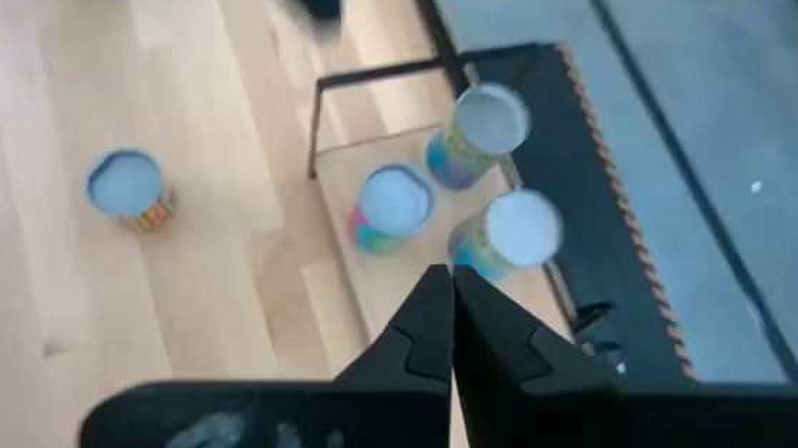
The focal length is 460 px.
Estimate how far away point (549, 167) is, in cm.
158.6
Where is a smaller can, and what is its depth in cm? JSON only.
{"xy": [130, 192], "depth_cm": 41.2}
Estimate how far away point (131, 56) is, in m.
0.50
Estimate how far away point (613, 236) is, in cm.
156.5
